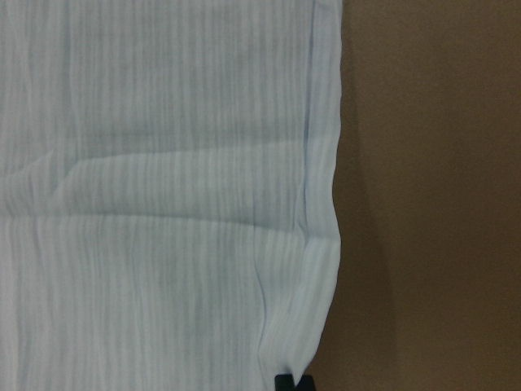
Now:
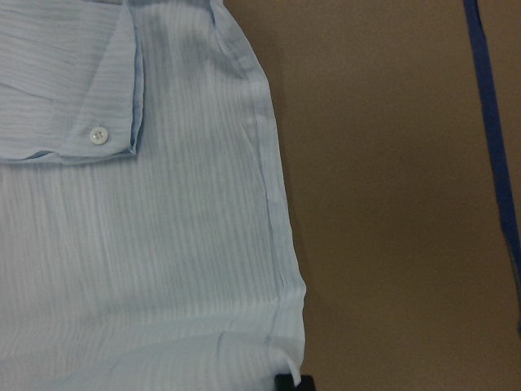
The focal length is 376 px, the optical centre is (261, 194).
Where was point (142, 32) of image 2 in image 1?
out of view
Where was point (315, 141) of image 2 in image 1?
out of view
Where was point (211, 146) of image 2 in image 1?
out of view
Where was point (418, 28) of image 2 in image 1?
out of view
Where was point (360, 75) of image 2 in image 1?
out of view
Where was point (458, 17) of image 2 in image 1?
out of view
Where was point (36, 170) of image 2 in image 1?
out of view
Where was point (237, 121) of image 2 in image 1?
out of view
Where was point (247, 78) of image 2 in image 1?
out of view
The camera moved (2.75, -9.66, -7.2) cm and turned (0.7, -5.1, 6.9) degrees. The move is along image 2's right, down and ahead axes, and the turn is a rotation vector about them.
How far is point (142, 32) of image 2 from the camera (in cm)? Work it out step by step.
In image 1: out of view, so can't triangulate
Estimated depth ~ 25.6 cm
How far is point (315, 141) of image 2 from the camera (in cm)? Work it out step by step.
In image 1: out of view, so can't triangulate
Estimated depth ~ 24.7 cm
